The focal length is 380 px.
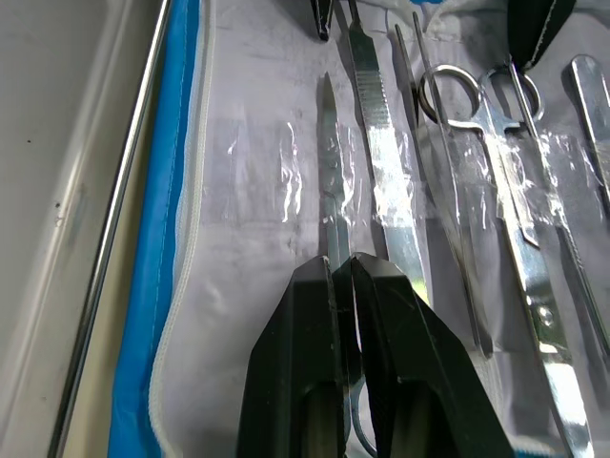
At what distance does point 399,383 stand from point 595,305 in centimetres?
9.3

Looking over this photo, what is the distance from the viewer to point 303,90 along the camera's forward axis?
0.133 m

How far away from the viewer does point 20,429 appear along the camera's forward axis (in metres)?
0.100

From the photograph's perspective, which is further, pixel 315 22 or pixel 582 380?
pixel 315 22

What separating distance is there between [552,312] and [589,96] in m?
0.089

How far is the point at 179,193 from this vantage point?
11.4 cm

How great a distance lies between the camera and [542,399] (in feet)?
0.333

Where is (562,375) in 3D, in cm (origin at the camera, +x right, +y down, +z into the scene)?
(7.1, 4.2, 10.3)

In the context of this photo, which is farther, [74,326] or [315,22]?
[315,22]

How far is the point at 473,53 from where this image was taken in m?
0.144

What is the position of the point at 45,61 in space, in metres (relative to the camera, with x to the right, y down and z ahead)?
(-0.094, -0.059, 0.132)

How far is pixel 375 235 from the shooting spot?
114 millimetres

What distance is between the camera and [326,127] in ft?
0.418

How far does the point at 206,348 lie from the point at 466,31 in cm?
14.9

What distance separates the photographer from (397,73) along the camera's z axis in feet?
0.453

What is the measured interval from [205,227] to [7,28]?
0.108m

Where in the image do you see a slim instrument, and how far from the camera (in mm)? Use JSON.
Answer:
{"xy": [332, 161], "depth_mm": 122}
